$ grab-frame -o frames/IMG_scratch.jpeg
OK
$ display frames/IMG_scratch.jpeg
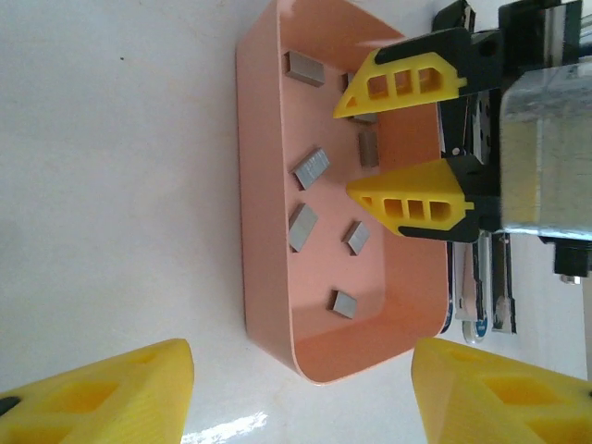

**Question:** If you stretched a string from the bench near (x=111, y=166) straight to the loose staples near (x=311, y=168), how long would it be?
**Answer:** About 10.6cm.

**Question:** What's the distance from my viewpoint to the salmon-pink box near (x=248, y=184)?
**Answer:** About 17.1cm.

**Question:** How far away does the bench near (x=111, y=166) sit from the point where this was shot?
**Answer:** About 14.4cm.

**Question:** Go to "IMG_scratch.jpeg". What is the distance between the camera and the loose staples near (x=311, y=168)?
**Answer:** About 21.1cm.

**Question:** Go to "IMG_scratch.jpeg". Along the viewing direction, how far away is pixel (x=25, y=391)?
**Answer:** About 6.7cm.

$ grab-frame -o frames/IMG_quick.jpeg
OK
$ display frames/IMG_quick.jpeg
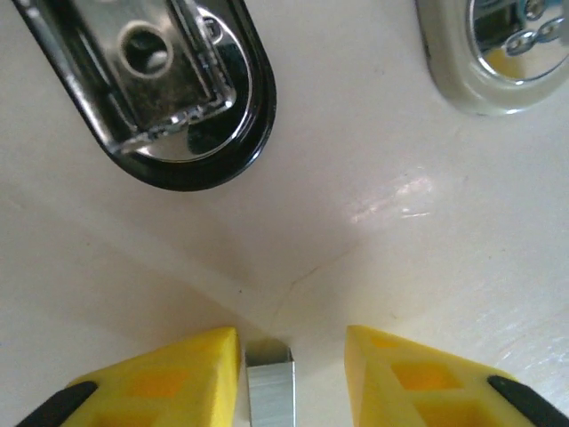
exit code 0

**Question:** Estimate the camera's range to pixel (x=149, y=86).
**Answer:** About 6.5cm.

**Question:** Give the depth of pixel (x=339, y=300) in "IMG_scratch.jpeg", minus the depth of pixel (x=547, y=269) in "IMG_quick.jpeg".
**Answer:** 11.2cm.

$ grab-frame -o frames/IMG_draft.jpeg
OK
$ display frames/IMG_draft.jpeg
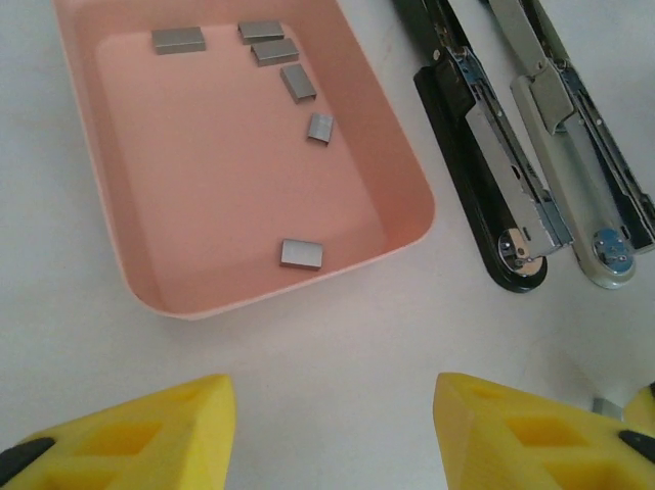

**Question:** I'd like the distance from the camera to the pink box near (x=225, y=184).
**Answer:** About 20.5cm.

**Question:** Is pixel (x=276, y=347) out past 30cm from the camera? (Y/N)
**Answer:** N.

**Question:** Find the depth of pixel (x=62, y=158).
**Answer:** About 19.2cm.

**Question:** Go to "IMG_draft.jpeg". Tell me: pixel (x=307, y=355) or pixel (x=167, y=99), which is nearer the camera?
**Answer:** Pixel (x=307, y=355).

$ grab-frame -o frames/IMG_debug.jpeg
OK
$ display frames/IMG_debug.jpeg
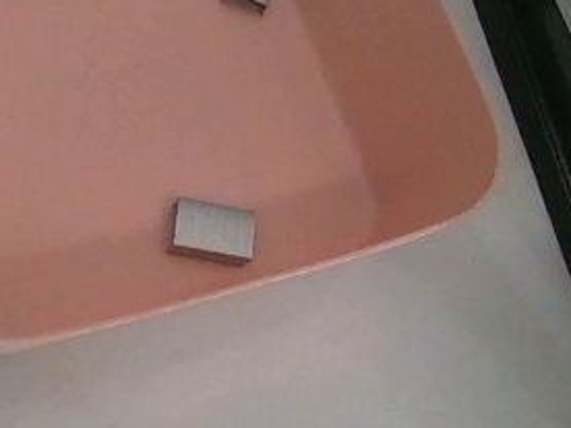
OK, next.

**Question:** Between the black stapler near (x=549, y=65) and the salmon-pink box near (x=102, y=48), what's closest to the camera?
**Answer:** The salmon-pink box.

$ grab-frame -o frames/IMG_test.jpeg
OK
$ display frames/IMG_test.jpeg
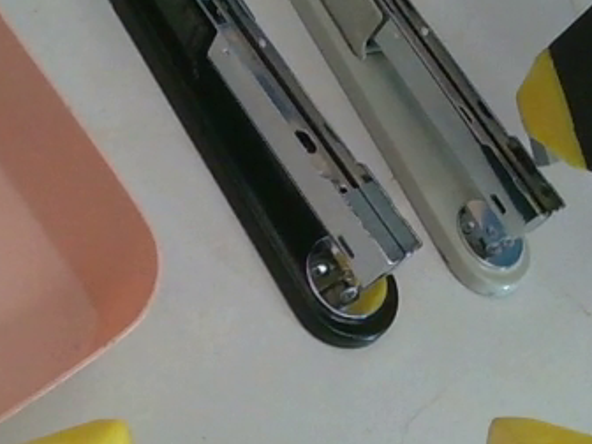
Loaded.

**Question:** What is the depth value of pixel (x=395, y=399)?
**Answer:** About 21.8cm.

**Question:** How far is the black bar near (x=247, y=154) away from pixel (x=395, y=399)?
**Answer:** About 9.0cm.

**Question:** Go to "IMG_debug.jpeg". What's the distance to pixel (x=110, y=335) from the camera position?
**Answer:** About 18.1cm.

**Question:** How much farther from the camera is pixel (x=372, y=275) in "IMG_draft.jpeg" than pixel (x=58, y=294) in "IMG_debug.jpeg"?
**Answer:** 3.0cm.

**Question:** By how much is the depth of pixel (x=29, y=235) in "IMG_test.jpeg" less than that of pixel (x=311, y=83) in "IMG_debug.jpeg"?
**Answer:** 3.1cm.

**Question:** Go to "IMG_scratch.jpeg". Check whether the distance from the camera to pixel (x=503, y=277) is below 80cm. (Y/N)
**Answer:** Y.

